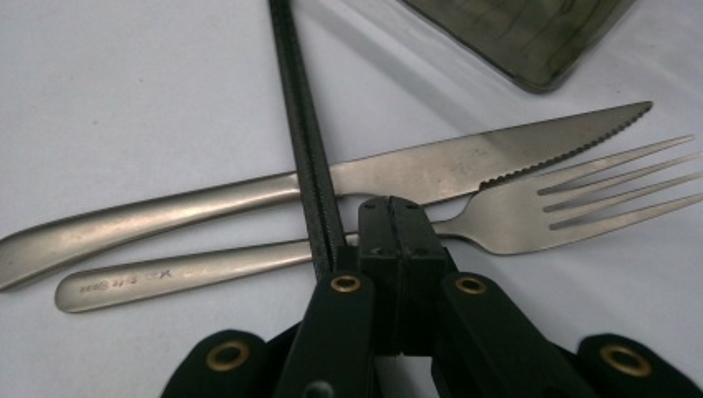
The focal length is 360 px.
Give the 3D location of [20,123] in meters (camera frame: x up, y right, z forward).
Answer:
(0.029, -0.127, 0.138)

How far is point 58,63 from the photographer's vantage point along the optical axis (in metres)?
0.146

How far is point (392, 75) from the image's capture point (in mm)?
137

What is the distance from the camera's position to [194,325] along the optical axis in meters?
0.110

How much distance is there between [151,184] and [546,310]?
0.135 metres

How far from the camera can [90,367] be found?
0.351 ft

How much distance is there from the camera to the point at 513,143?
12.3 cm

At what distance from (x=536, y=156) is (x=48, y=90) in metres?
0.186

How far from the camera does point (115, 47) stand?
14.7 cm

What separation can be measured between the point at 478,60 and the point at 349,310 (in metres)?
0.116

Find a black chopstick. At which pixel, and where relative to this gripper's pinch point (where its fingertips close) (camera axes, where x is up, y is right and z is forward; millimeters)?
[302,125], offset (32, -26, 14)

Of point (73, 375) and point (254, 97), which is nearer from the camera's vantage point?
point (73, 375)

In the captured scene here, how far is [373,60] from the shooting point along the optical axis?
0.140m

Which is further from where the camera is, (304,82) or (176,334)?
(304,82)

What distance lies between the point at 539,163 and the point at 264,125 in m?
0.097

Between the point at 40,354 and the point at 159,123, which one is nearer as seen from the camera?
the point at 40,354

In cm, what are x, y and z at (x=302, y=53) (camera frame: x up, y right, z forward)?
(5.7, -1.9, 14.2)

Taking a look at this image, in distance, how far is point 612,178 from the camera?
0.375ft

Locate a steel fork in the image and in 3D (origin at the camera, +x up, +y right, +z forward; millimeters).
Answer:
[516,221], at (-7, 52, 113)
